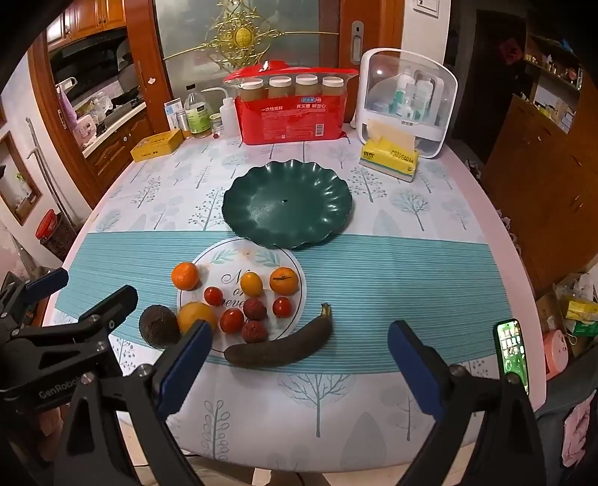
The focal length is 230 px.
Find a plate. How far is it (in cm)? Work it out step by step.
Pixel: (291, 203)
Edges: (222, 204), (351, 204)
Span in pixels = 351 − 222 = 129 px
Physical span ≈ 24.0 cm
Distance from the camera = focal length × physical span ÷ span in pixels = 230 × 24.0 ÷ 129 = 42.8 cm
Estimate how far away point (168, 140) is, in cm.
57.7
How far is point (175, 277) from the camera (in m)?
0.31
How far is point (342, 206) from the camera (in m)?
0.40
